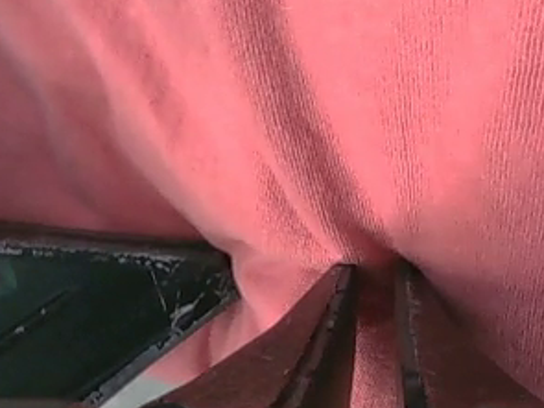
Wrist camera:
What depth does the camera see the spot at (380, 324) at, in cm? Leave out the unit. 14.8
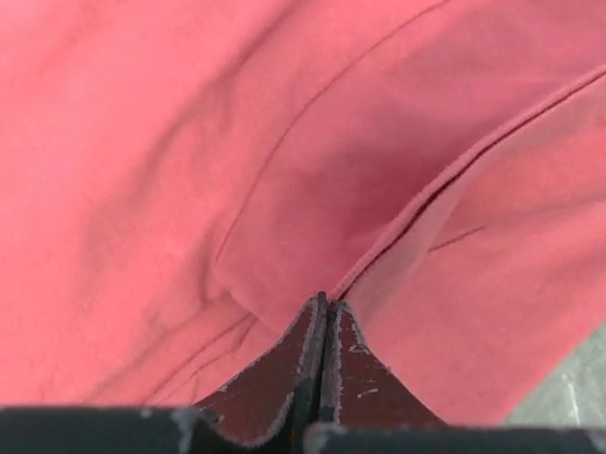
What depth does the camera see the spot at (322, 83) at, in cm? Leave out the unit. 21.6
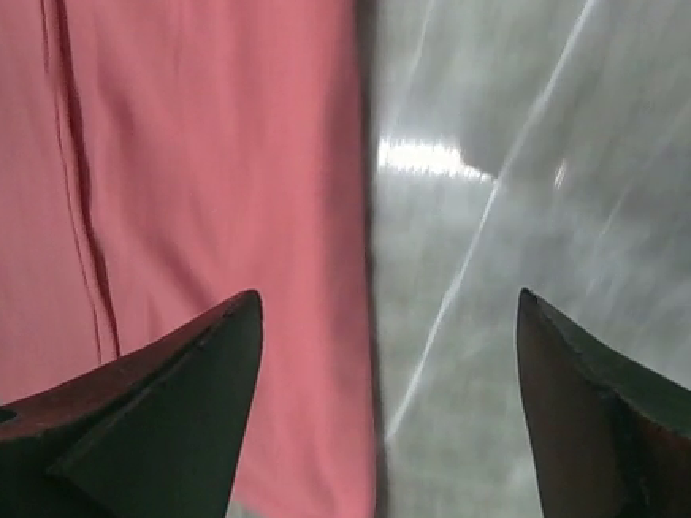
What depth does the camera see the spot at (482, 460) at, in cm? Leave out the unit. 23.7
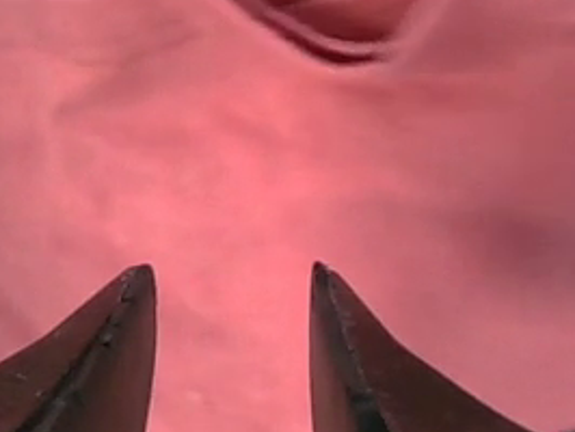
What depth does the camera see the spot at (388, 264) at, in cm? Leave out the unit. 18.8
